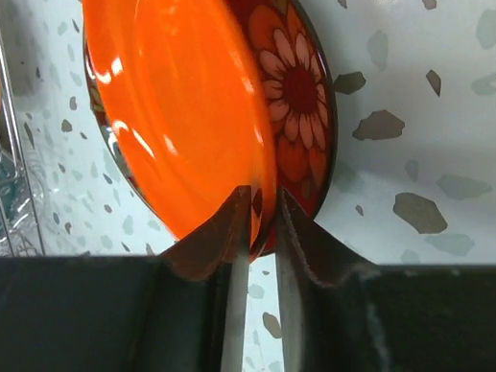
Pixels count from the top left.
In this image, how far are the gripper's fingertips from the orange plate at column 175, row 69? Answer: 77 millimeters
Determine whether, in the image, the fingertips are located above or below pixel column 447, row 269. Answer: above
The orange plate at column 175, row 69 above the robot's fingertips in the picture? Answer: yes
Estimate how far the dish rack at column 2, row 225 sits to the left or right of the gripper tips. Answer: 266 millimeters to the left
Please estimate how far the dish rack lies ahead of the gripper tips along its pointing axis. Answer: 100 millimeters
